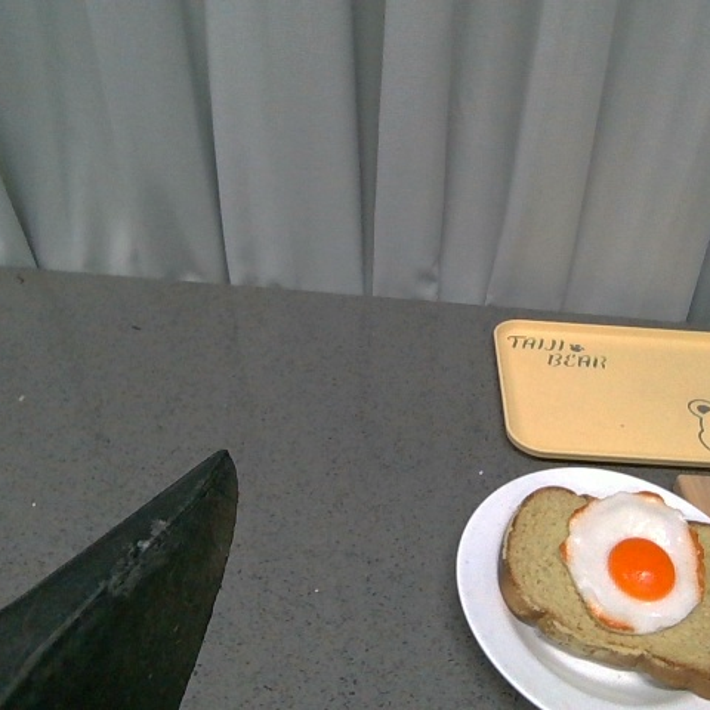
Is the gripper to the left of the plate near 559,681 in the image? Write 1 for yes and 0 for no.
1

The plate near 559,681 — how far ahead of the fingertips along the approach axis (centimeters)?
The plate near 559,681: 11.8cm.

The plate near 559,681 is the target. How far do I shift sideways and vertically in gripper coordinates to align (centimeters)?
The gripper should go 6.6cm right and 25.4cm down.

